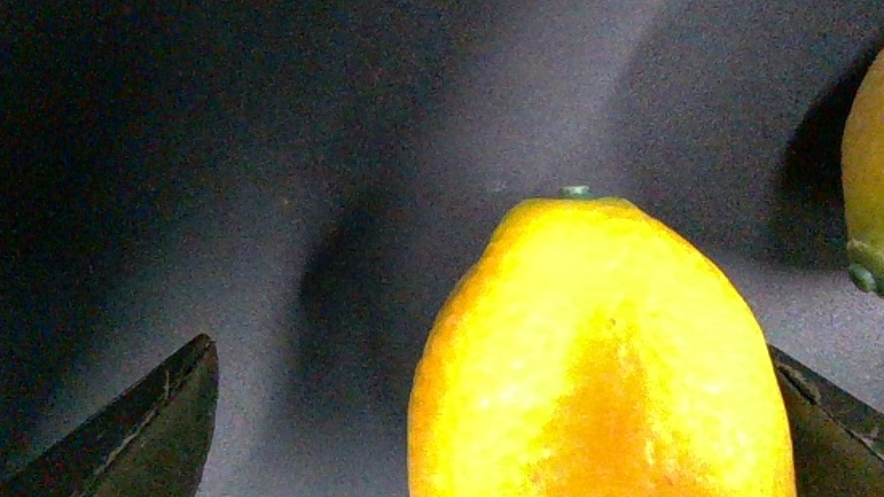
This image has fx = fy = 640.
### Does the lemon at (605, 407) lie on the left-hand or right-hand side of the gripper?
With respect to the fingers, the lemon at (605, 407) is located on the right.

